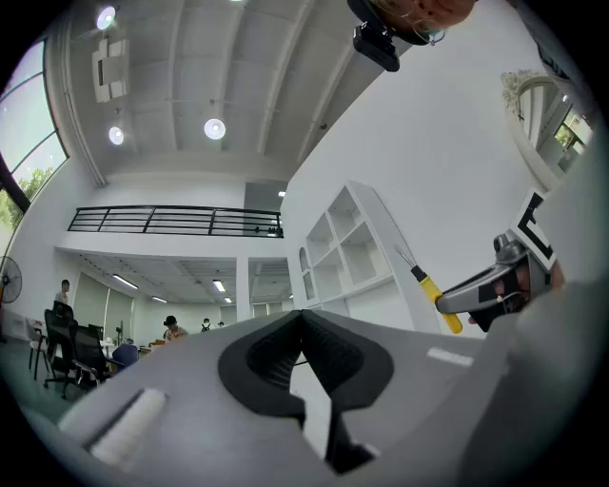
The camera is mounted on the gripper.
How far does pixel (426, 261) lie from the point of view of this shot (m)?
0.64
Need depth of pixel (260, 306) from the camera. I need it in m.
6.97
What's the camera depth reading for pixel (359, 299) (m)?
1.06
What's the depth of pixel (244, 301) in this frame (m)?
2.14
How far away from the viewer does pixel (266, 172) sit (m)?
4.29
